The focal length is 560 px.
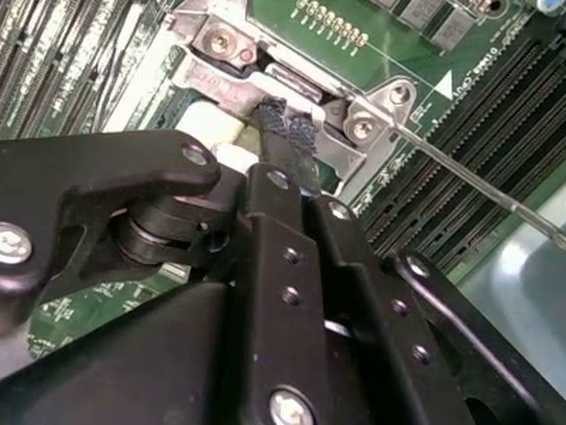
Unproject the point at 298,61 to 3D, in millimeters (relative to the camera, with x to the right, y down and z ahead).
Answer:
(4, -40, 146)

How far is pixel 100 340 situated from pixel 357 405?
3.7 centimetres

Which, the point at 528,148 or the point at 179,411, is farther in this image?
the point at 528,148

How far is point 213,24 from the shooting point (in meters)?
0.139

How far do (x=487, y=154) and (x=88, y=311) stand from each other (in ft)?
0.466

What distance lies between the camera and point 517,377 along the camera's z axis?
0.339 feet

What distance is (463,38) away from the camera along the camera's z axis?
0.500 ft

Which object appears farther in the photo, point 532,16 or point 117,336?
point 532,16

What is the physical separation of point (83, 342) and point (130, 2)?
10.0cm

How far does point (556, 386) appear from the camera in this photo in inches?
6.21

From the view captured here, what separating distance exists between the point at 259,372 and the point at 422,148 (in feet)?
0.380

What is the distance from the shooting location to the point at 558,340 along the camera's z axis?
16.5 cm

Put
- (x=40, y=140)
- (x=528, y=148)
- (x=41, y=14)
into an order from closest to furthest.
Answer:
(x=40, y=140)
(x=41, y=14)
(x=528, y=148)

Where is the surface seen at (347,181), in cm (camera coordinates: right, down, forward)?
(1.9, -0.9, 17.1)

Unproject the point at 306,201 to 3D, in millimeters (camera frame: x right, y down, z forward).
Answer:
(5, -3, 131)

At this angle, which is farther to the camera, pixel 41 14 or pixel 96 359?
pixel 41 14

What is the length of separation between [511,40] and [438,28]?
0.078 feet

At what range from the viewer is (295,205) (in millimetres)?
116

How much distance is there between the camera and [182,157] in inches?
4.30

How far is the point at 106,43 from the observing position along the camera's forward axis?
142 mm

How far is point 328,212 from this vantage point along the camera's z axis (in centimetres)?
12.6

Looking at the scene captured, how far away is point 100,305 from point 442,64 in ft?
0.447

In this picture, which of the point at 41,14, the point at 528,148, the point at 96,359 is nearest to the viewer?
the point at 96,359
